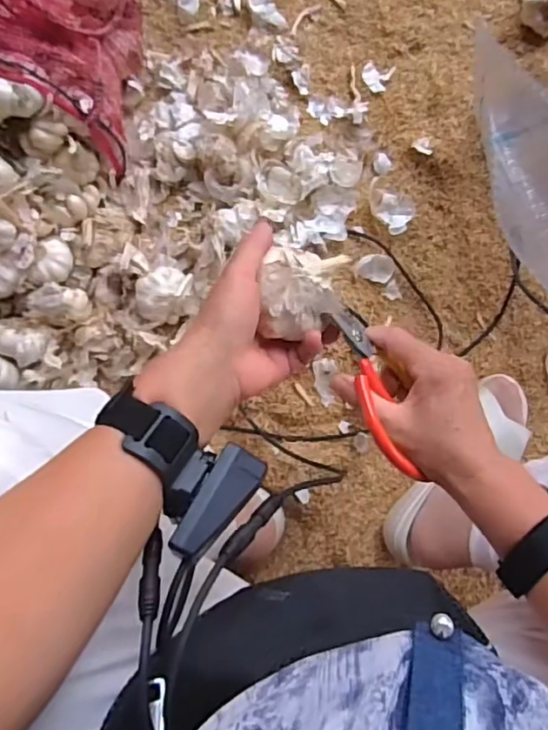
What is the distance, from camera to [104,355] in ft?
2.21

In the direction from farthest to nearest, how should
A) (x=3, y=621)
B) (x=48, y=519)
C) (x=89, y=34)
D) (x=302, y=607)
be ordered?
1. (x=89, y=34)
2. (x=302, y=607)
3. (x=48, y=519)
4. (x=3, y=621)

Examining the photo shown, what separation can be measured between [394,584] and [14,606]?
20.3 centimetres

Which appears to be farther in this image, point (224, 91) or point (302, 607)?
point (224, 91)

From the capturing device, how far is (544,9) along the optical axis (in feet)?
2.09

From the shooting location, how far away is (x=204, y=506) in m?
0.35

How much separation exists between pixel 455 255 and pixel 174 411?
47.4 cm

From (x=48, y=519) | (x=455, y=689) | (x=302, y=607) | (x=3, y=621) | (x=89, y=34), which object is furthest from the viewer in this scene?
(x=89, y=34)

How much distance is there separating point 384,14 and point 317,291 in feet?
1.62

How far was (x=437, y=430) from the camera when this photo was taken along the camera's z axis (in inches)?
15.66

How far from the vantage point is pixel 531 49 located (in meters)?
0.67

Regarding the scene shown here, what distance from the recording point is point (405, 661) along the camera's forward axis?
24.9 centimetres

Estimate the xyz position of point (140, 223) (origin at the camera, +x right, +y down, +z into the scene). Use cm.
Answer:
(-14.8, -16.6, 67.7)

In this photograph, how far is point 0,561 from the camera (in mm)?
302

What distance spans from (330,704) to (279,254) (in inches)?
11.32

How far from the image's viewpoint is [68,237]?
66.0 centimetres

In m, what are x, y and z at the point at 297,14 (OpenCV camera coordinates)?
(0.031, -0.446, 0.700)

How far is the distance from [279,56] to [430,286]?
0.34 meters

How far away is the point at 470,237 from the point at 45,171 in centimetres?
49.0

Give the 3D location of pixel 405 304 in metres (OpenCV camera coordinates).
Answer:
(0.170, -0.078, 0.706)

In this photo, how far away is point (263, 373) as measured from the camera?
0.40 metres

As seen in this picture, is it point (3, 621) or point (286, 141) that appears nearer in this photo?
point (3, 621)

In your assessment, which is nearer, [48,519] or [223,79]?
[48,519]
